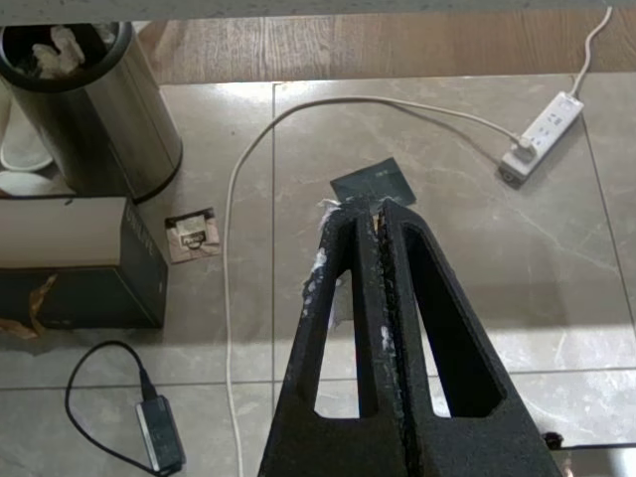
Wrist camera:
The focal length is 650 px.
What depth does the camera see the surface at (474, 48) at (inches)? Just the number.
53.8
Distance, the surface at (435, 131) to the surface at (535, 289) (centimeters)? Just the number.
36.1
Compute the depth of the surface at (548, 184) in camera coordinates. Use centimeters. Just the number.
120.7
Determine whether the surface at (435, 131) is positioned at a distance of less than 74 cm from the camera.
nope
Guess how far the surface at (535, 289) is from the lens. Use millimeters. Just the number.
1113
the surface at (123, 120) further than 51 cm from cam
yep
